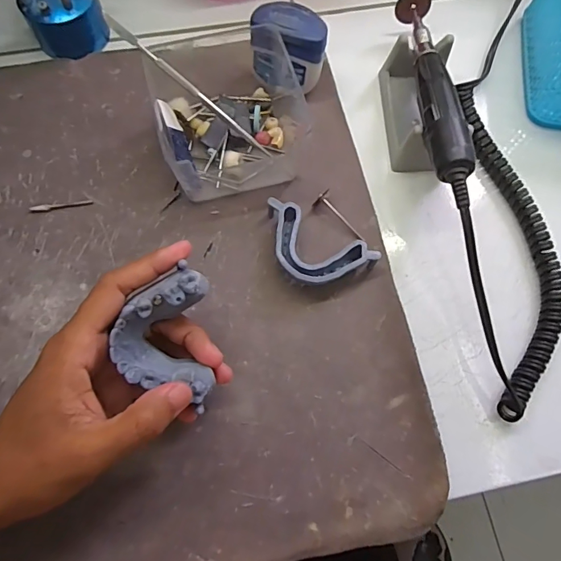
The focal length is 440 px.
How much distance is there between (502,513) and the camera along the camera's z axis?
3.222 ft

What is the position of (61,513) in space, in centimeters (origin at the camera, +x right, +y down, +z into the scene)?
(-12.8, 13.6, 25.7)

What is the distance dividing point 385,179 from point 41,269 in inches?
10.15

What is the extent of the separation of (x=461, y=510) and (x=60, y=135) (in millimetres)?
1071

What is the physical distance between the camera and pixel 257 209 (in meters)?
0.328

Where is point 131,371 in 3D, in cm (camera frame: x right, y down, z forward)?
(-7.9, 4.8, 23.3)

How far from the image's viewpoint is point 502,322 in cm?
31.1

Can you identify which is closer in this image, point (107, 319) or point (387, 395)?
point (107, 319)

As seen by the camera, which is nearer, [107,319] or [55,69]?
[107,319]

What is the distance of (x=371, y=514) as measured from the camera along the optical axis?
0.264 meters

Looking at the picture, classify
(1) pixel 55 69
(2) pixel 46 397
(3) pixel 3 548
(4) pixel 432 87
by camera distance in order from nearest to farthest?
(2) pixel 46 397, (3) pixel 3 548, (4) pixel 432 87, (1) pixel 55 69

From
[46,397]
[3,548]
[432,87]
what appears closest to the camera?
[46,397]

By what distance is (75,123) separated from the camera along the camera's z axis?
347 mm

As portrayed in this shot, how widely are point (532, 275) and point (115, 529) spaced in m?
0.320

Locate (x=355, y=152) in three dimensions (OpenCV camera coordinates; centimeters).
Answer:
(5.9, -10.0, 34.4)

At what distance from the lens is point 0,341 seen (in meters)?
0.290

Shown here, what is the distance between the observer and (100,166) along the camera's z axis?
332 millimetres

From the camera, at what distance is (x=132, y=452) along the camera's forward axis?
26.9 cm

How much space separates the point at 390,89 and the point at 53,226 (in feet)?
0.928

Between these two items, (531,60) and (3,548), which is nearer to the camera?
(3,548)

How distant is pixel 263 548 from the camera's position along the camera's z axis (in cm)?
25.7

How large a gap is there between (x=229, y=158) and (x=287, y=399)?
0.569 ft

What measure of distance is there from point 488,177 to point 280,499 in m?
0.278
